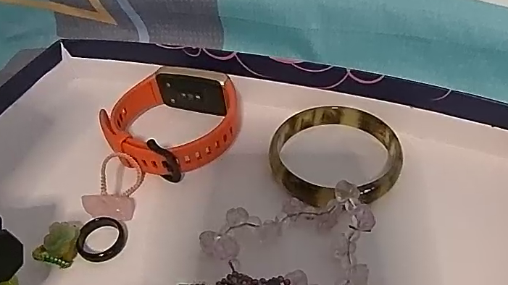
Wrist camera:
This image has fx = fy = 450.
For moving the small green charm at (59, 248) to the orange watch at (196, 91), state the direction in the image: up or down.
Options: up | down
up
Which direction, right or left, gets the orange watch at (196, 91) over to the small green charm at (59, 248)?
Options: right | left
left
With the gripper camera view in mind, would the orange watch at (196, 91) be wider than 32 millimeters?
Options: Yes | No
Yes
